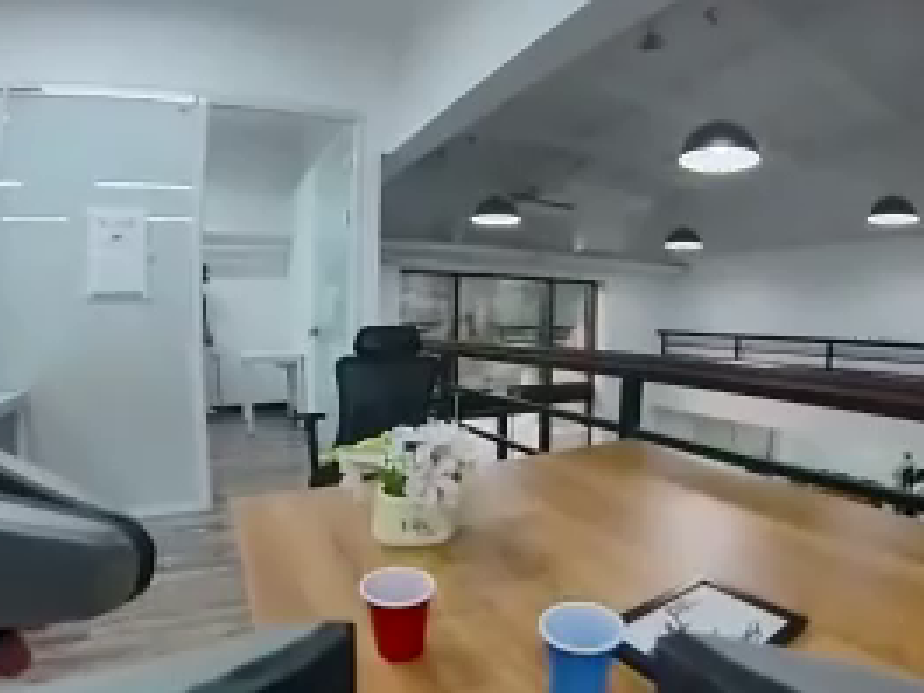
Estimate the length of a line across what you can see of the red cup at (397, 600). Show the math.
Physical size ≈ 9.4 cm
Edge pixels: (397, 568), (397, 659)
Size in pixels = 659 − 568 = 91 px
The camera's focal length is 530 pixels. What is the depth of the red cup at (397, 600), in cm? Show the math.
Depth = focal length × physical size ÷ size in pixels = 530 × 9.4 ÷ 91 = 54.7 cm
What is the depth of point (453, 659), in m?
0.504
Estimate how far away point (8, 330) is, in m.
2.267
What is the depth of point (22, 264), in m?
2.275
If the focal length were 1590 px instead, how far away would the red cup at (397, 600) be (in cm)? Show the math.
Depth = focal length × physical size ÷ size in pixels = 1590 × 9.4 ÷ 91 = 164.2 cm
